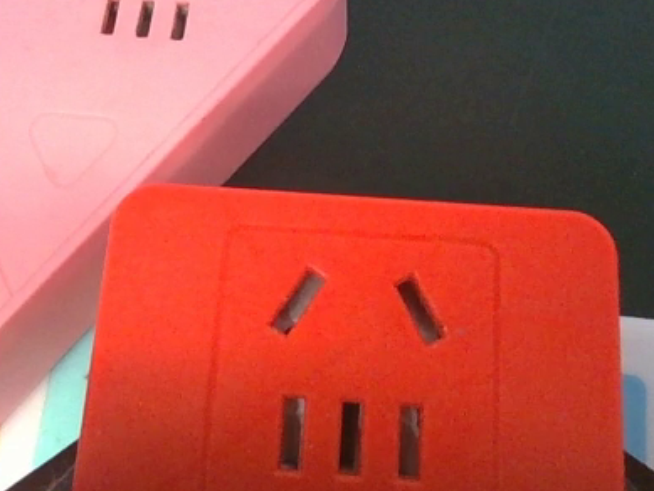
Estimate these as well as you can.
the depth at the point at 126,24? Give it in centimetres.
11.5 centimetres.

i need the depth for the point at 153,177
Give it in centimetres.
11.0 centimetres.

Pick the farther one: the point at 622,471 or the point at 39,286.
The point at 39,286.

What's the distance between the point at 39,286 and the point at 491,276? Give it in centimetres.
7.0 centimetres.

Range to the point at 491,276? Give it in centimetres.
8.1 centimetres.

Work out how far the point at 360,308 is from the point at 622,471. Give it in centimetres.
3.6 centimetres.

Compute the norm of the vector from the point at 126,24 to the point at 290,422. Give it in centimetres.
7.7 centimetres.

